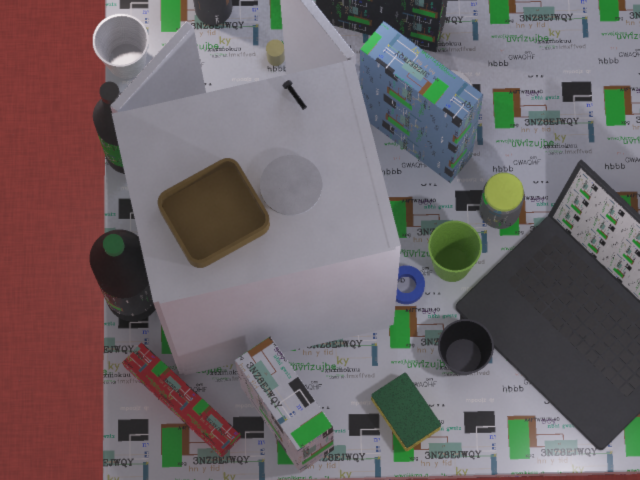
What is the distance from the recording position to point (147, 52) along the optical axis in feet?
11.741

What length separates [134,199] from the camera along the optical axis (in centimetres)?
301.1

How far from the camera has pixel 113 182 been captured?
351.9 cm

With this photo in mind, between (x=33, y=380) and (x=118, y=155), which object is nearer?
(x=118, y=155)

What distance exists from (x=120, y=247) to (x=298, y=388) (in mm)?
338

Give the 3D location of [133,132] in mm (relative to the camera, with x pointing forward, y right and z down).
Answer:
(3037, -262, -151)

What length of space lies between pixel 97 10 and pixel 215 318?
4.732 feet

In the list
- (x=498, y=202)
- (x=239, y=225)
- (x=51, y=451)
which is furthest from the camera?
(x=51, y=451)

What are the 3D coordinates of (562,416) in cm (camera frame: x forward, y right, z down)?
(340.8, 38.3, 27.9)

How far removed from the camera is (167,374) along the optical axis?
339.5cm

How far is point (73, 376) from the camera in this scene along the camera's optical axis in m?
4.206

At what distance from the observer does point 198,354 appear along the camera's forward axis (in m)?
3.317

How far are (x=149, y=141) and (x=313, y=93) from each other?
0.241m

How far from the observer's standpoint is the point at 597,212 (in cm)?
335.6

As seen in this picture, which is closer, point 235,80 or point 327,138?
point 327,138

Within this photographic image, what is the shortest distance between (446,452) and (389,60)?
630 mm

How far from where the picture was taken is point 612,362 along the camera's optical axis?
3.418 metres
